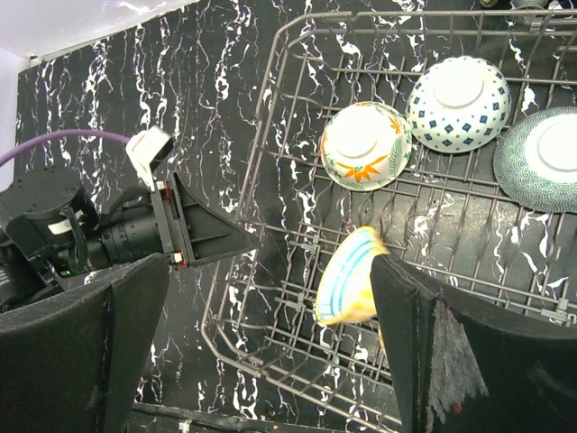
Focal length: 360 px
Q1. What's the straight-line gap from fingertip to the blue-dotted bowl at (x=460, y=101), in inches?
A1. 13.2

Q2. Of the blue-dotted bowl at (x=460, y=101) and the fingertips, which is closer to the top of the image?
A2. the blue-dotted bowl at (x=460, y=101)

